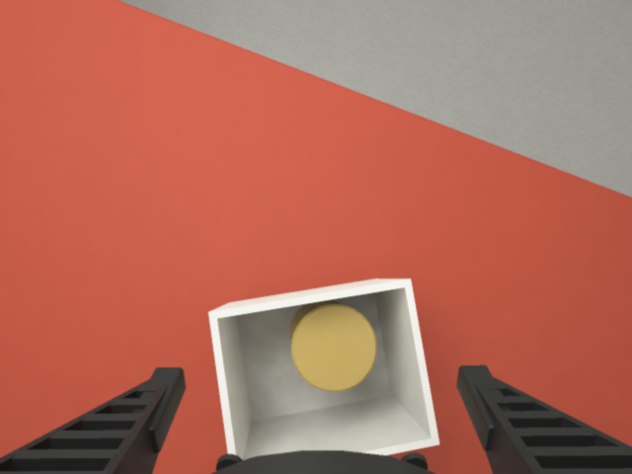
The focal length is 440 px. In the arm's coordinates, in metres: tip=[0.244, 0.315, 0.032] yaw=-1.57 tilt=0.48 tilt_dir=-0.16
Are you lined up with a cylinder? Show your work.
Cylinder: pixel (332, 346)
Spot straight below the gripper: (306, 338)
Error right in the picture ≈ 0.014 m
Error up in the picture ≈ -0.004 m
Picture right, in the arm's axes = (cos(yaw), sin(yaw)) = (cos(-1.57), sin(-1.57)) = (0.001, -1.000)
Picture up, in the arm's axes = (-sin(yaw), cos(yaw)) = (1.000, 0.001)
Move = error right · picture right + error up · picture up = 0.014 · (0.001, -1.000) + (-0.004) · (1.000, 0.001) = (-0.004, -0.014) m
Target = tip + move = (0.244, 0.315) + (-0.004, -0.014) = (0.240, 0.301) m
Length of the move = √((-0.004)² + (-0.014)²) = 0.015 m
Lined up (within 0.02 m)? 0.015 < 0.02, so yes
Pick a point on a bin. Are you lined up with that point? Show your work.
Bin: pixel (310, 414)
Spot straight below the gripper: (306, 338)
Error right in the picture ≈ 0.005 m
Error up in the picture ≈ -0.054 m
Picture right, in the arm's axes = (cos(yaw), sin(yaw)) = (cos(-1.57), sin(-1.57)) = (0.001, -1.000)
Picture up, in the arm's axes = (-sin(yaw), cos(yaw)) = (1.000, 0.001)
Move = error right · picture right + error up · picture up = 0.005 · (0.001, -1.000) + (-0.054) · (1.000, 0.001) = (-0.054, -0.005) m
Target = tip + move = (0.244, 0.315) + (-0.054, -0.005) = (0.190, 0.310) m
Length of the move = √((-0.054)² + (-0.005)²) = 0.054 m
Lined up (within 0.02 m)? 0.054 ≥ 0.02, so no
